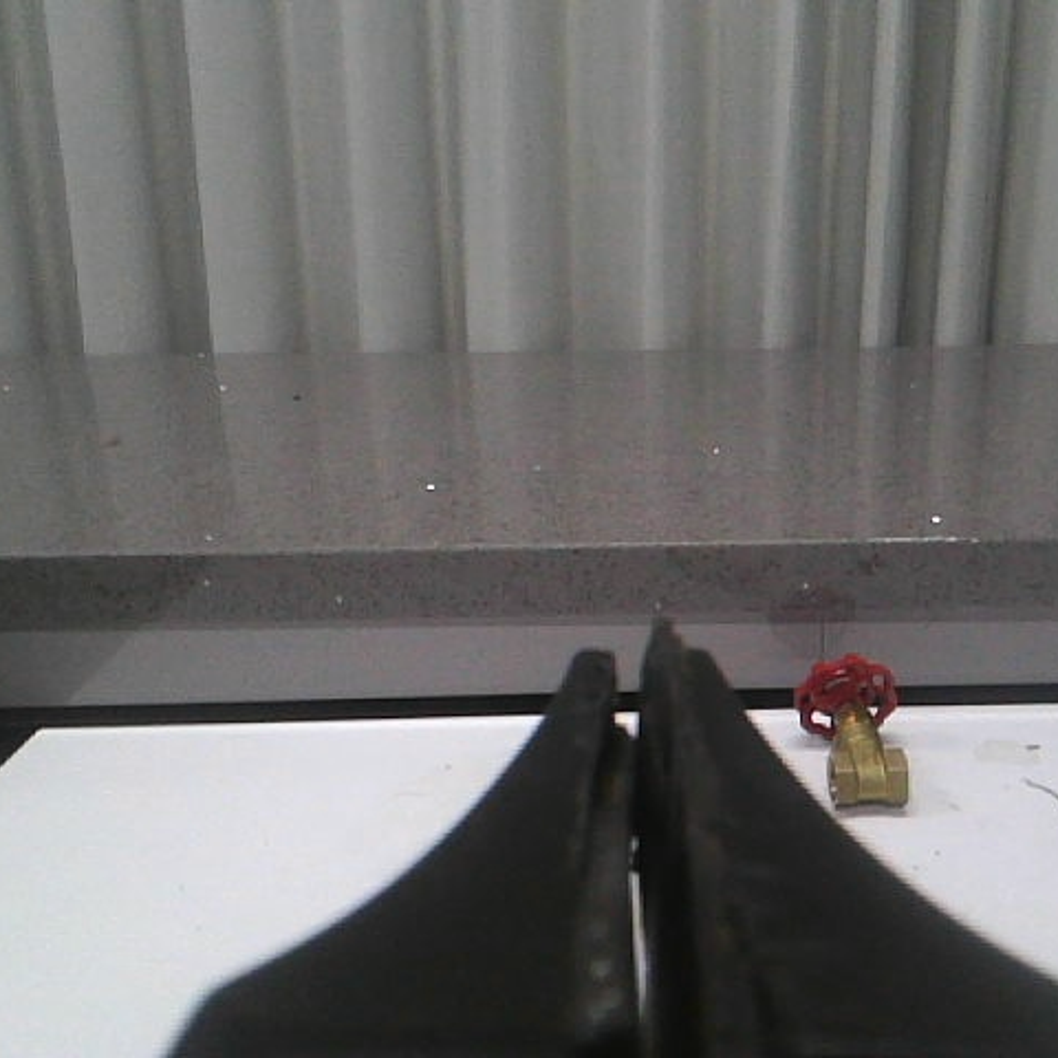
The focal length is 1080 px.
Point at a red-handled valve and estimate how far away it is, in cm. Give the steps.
Location: (849, 682)
Endpoints: (796, 708), (894, 681)
Size in pixels = √((894 - 796)² + (708 - 681)²) = 102 px
Physical size ≈ 5.0 cm
Distance from the camera = focal length × physical size / size in pixels = 1080 × 5.0 / 102 = 52.9 cm
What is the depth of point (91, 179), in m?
1.083
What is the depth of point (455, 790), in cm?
51.4
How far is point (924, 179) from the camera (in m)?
1.141
